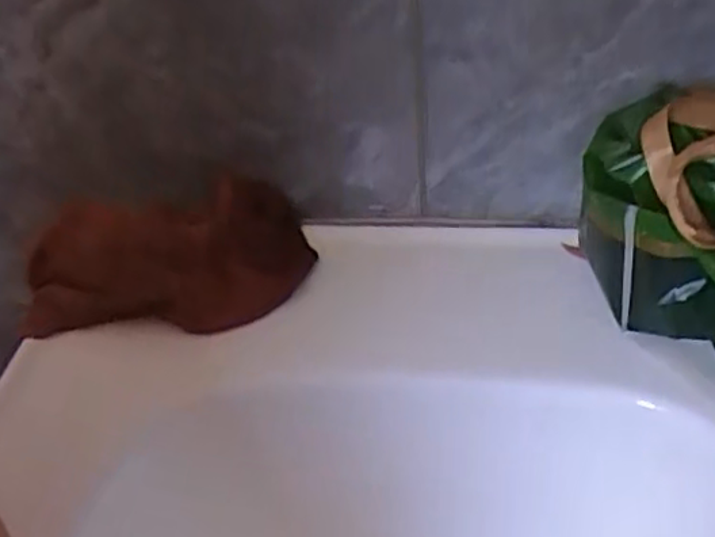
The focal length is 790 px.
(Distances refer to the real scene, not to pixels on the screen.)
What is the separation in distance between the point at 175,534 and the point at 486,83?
0.923 feet

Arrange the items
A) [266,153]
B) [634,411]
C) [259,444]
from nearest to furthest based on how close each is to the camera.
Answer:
[634,411] → [259,444] → [266,153]

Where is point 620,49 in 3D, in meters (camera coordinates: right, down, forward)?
(0.131, -0.109, 0.388)

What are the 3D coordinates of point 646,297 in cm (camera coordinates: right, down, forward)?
(13.9, 1.4, 37.3)

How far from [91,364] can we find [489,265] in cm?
21.9

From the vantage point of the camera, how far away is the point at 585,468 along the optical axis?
1.238 feet

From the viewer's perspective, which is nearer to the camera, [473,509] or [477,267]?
[473,509]

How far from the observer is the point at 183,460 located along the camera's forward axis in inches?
16.36

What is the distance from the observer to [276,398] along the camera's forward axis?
0.401 meters

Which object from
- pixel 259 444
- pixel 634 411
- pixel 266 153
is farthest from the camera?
pixel 266 153

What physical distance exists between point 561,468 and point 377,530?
0.098 m

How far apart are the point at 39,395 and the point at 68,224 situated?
95 mm

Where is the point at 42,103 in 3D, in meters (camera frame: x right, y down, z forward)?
(-0.173, -0.091, 0.451)

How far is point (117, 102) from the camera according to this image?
1.462ft

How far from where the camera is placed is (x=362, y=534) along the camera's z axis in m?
0.403

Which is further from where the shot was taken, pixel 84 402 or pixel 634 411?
pixel 84 402

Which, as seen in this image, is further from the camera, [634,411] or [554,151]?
[554,151]

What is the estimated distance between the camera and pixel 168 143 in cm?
45.9

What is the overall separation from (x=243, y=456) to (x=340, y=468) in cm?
5.1

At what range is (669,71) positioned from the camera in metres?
0.392

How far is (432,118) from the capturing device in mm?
424

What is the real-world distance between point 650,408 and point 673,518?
0.053m

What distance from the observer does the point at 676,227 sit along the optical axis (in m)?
0.334
